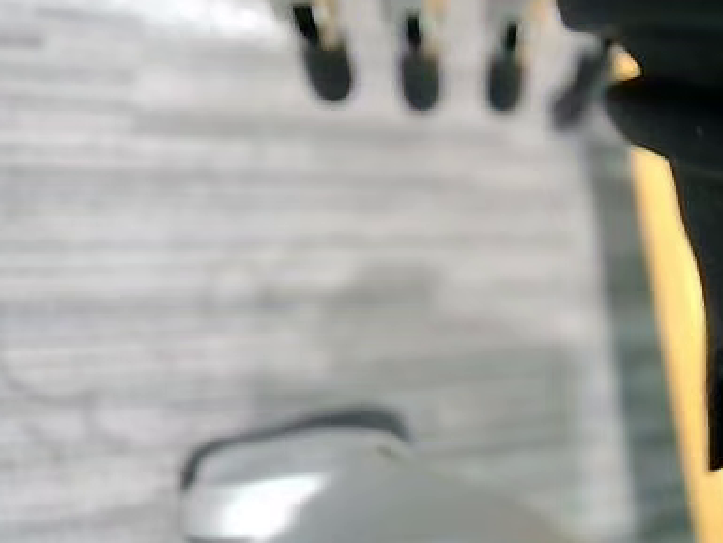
- The spot at pixel (x=515, y=83) is how far from the camera?
A) 8 centimetres
B) 35 centimetres
C) 73 centimetres
D) 17 centimetres
- D)
- I'd like to know which is nearer the camera: the spot at pixel (x=692, y=61) or the spot at pixel (x=333, y=275).
A) the spot at pixel (x=692, y=61)
B) the spot at pixel (x=333, y=275)
- A)
- Please tell me the depth of the spot at pixel (x=241, y=108) as seen from the camera.
A) 62 centimetres
B) 90 centimetres
C) 42 centimetres
- A)
- What distance separates the spot at pixel (x=584, y=61) from the camera?
A) 95 centimetres
B) 59 centimetres
- B)
- is the camera less than 26 centimetres away from the spot at pixel (x=29, y=218)
A) No
B) Yes
- A)
- Depth estimate for the spot at pixel (x=549, y=222), please.
A) 64 centimetres
B) 37 centimetres
- A)
- So how far is the spot at pixel (x=29, y=218) from the spot at pixel (x=333, y=275)?
A) 27 centimetres
B) 160 centimetres
C) 89 centimetres
D) 49 centimetres
- A)
